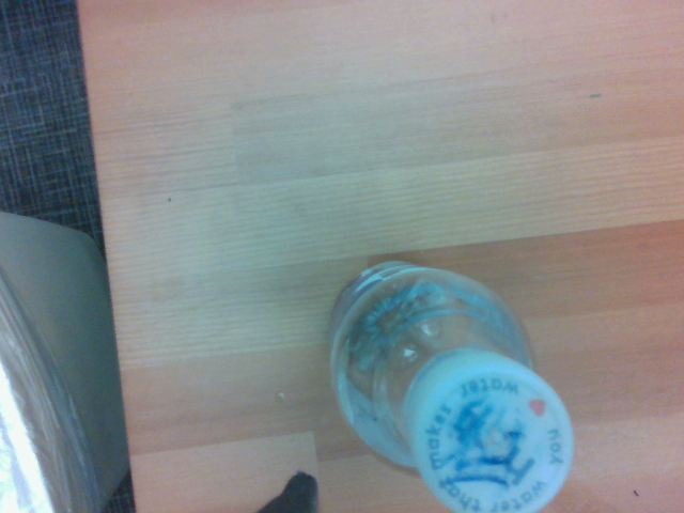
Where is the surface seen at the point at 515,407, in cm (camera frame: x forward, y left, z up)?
(13.5, -3.6, -3.3)

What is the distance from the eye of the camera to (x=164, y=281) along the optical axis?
0.333 m

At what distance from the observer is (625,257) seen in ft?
1.127

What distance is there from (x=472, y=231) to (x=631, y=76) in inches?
4.63

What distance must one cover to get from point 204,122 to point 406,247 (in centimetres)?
12.3

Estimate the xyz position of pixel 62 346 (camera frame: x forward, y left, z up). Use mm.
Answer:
(529, 227, -78)

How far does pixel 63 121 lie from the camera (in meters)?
0.849

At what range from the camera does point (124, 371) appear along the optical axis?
0.331 meters

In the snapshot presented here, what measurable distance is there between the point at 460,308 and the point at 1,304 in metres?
0.381

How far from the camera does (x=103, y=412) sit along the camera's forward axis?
57.2cm

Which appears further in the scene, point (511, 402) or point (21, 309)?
point (21, 309)

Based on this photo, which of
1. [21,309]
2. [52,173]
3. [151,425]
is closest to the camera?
[151,425]

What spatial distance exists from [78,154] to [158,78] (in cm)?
57.0

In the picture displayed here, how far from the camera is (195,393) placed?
1.092 feet

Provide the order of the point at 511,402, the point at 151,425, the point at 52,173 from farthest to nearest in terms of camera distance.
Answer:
the point at 52,173 → the point at 151,425 → the point at 511,402

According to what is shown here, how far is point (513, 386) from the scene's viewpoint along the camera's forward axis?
0.444ft

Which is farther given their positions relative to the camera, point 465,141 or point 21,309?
point 21,309

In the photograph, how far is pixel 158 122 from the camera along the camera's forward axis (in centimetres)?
33.5

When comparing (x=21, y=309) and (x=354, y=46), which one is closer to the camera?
(x=354, y=46)

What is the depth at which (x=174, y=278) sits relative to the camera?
333mm

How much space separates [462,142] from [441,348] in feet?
0.683

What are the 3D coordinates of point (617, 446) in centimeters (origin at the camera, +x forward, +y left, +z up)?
(34.2, -14.3, -10.3)

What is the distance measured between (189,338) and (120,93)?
5.14 inches
